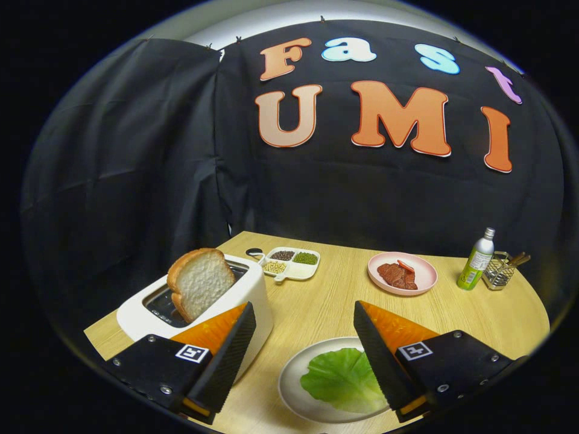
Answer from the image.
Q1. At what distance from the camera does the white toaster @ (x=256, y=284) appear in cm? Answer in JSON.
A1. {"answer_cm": 23.9}

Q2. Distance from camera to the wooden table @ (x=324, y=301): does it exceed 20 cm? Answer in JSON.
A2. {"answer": true}

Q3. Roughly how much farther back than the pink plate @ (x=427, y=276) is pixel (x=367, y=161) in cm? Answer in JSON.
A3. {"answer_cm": 23.1}

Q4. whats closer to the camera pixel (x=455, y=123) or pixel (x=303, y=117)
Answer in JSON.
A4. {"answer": "pixel (x=455, y=123)"}

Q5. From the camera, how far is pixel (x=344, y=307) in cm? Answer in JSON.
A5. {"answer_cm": 38.0}

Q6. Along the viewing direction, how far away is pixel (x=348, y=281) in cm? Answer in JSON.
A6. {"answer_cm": 48.1}

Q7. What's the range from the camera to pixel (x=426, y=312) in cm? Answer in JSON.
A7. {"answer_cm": 31.9}

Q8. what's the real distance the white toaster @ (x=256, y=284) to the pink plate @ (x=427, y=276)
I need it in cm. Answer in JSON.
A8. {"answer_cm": 48.9}

